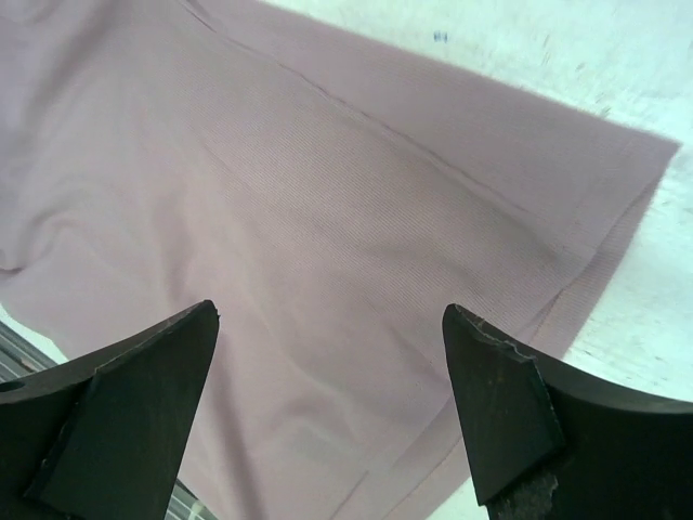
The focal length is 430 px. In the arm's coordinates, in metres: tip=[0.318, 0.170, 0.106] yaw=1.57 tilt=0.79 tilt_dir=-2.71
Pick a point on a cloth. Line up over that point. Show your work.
Cloth: at (292, 170)
Going straight down, the gripper lands at: (402, 266)
Error right in the picture ≈ -0.068 m
Error up in the picture ≈ 0.053 m
Picture right, in the arm's axes = (cos(yaw), sin(yaw)) = (cos(1.57), sin(1.57)) = (0.001, 1.000)
Picture up, in the arm's axes = (-sin(yaw), cos(yaw)) = (-1.000, 0.001)
Move = error right × picture right + error up × picture up = -0.068 × (0.001, 1.000) + 0.053 × (-1.000, 0.001) = (-0.053, -0.068) m
New position = tip + move = (0.318, 0.170) + (-0.053, -0.068) = (0.265, 0.102) m
Length of the move = √((-0.053)² + (-0.068)²) = 0.086 m
Lined up already (within 0.02 m)? 0.086 ≥ 0.02, so no
